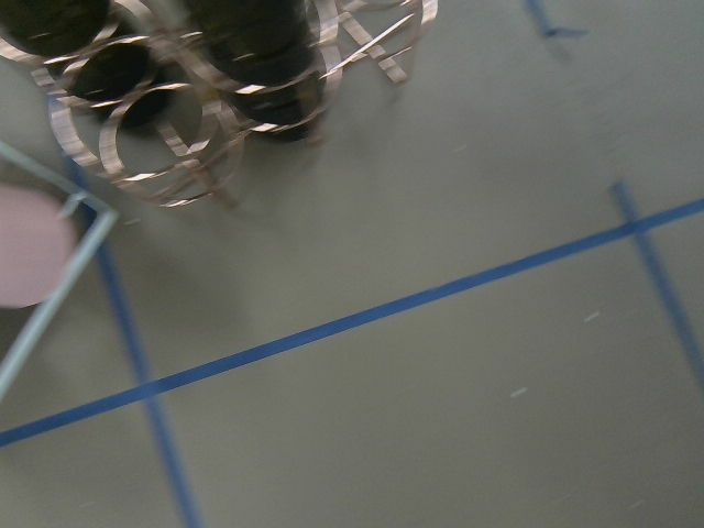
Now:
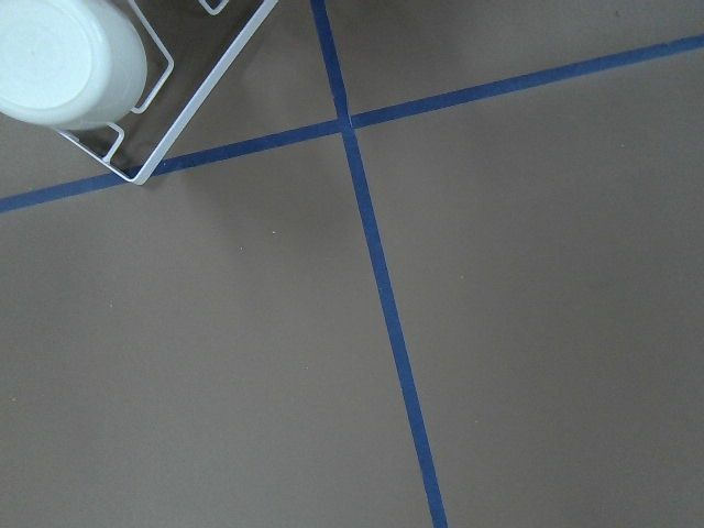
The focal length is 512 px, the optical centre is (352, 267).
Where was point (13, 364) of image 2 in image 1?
out of view
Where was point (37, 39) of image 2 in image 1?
out of view
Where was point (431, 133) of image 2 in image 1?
[228, 391]
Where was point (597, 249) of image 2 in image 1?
[395, 487]
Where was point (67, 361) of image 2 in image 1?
out of view
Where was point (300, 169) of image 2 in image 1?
[105, 439]
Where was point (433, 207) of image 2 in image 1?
[235, 463]
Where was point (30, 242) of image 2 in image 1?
out of view
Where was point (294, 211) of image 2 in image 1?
[101, 481]
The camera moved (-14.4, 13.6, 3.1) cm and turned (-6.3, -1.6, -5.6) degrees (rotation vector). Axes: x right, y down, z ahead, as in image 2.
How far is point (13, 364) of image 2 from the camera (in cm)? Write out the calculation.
In image 1: out of view, so can't triangulate
Depth ≈ 36.2 cm
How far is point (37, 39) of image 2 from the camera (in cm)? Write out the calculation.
In image 1: out of view, so can't triangulate
Depth ≈ 20.1 cm
